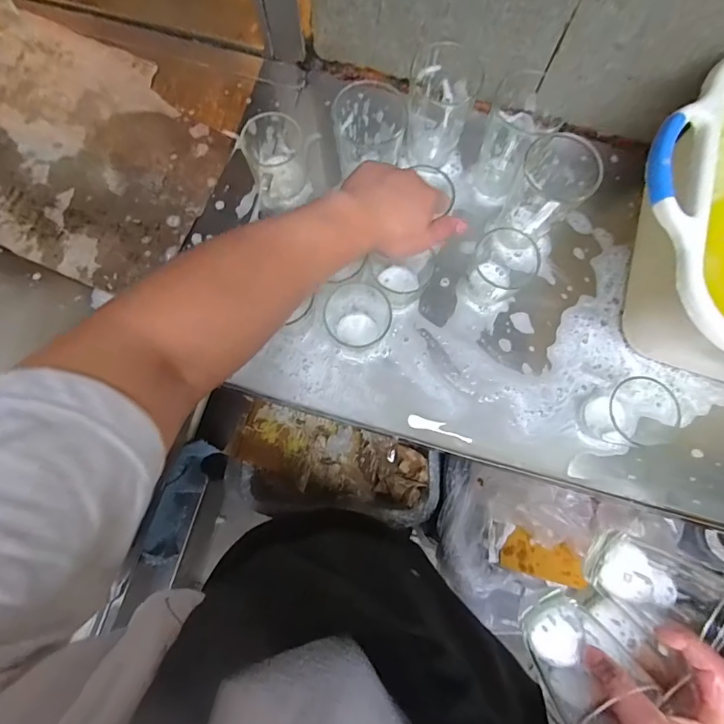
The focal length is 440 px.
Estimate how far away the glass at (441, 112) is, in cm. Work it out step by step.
Edge pixels: (452, 41), (437, 167)
Actual size ≈ 16.7 cm
Size in the image = √((452 - 437)² + (167 - 41)²) = 127 px
Distance = focal length · actual size / size in the image = 440 · 16.7 / 127 = 57.9 cm
